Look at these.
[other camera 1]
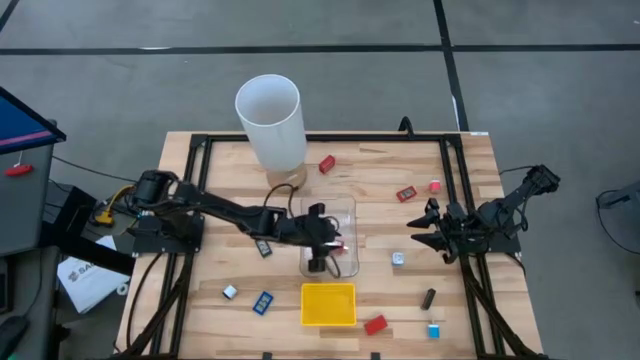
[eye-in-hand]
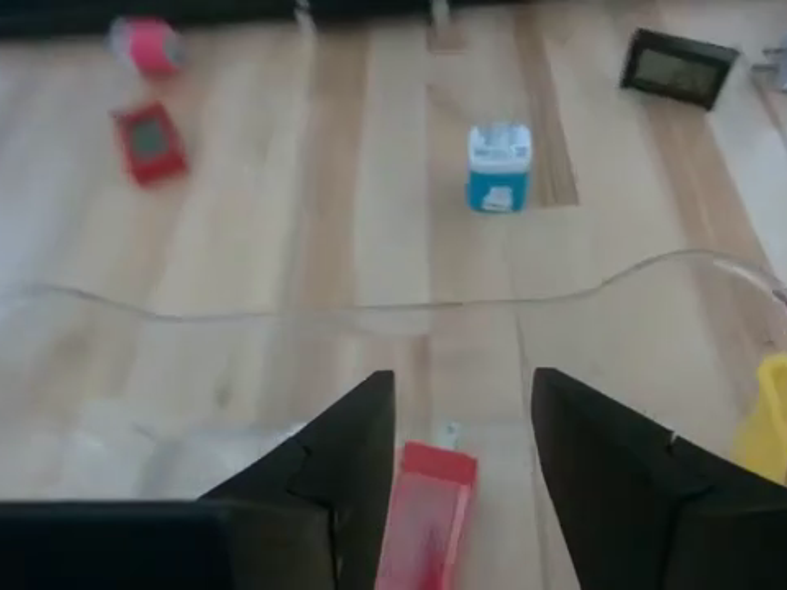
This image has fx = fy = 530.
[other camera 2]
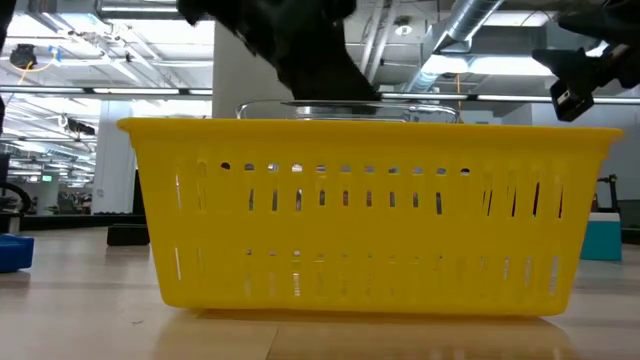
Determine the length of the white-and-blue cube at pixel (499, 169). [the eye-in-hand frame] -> 49 millimetres
